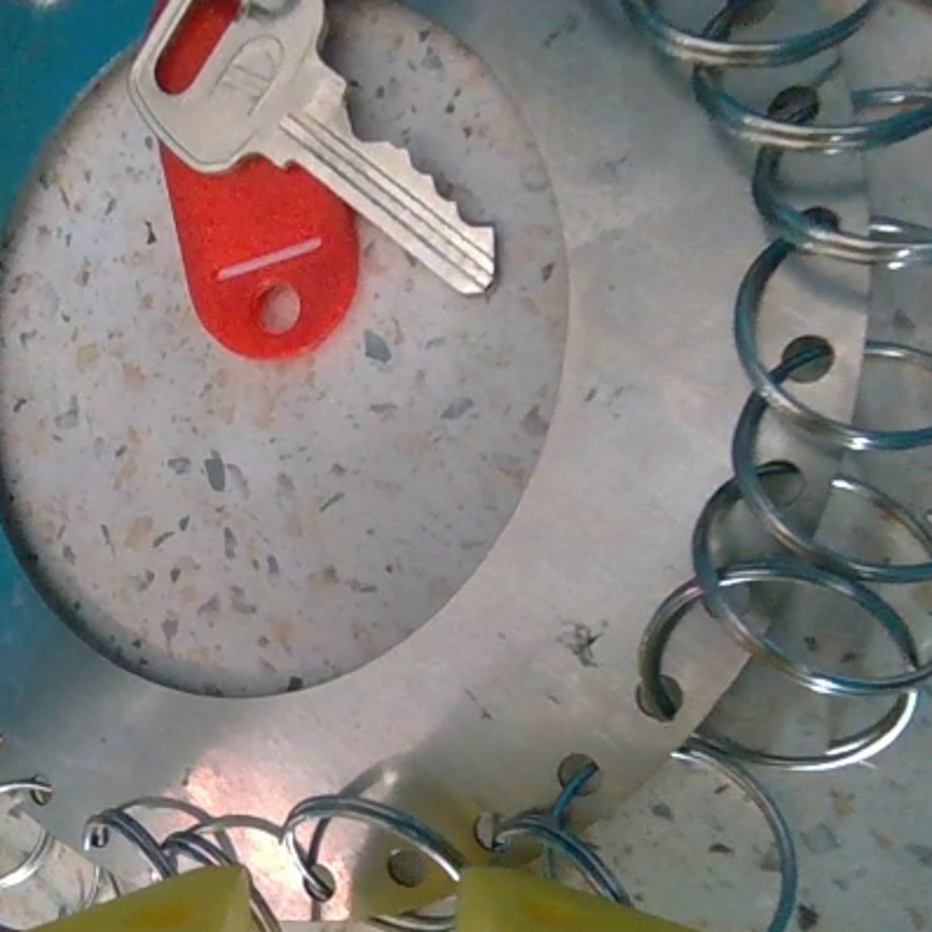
1. Which of the red plastic tag at x=270, y=244 or the silver key at x=265, y=99 has the larger y coordinate if y increases upward in the image?
The silver key.
2. If rows were numbered upward starting from the bottom edge, which of the silver key at x=265, y=99 or the red plastic tag at x=270, y=244 would be in a lower-numbered row?
The red plastic tag.
